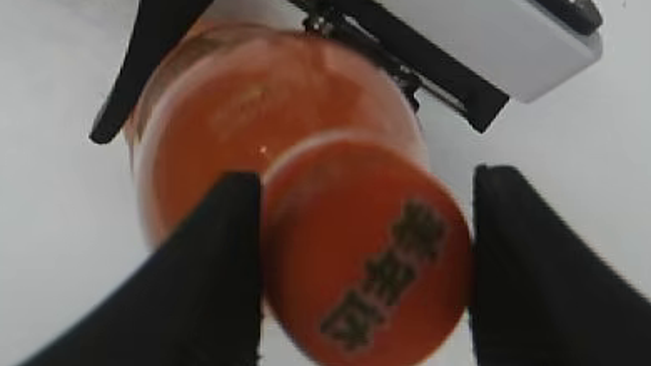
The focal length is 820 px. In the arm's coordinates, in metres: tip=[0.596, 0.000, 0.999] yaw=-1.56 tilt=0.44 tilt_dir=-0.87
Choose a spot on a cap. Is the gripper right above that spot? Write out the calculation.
Cap: at (373, 278)
Going straight down, the gripper lands at: (369, 236)
Offset right in the image ≈ -0.003 m
Offset up in the image ≈ -0.002 m
Image right, in the arm's axes = (cos(yaw), sin(yaw)) = (cos(-1.56), sin(-1.56)) = (0.011, -1.000)
Image up, in the arm's axes = (-sin(yaw), cos(yaw)) = (1.000, 0.011)
Move = offset right · image right + offset up · image up = -0.003 · (0.011, -1.000) + (-0.002) · (1.000, 0.011) = (-0.002, 0.003) m
New position = tip + move = (0.596, 0.000) + (-0.002, 0.003) = (0.594, 0.003) m
Distance to move = √((-0.002)² + 0.003²) = 0.004 m
Lined up (within 0.02 m)? 0.004 < 0.02, so yes
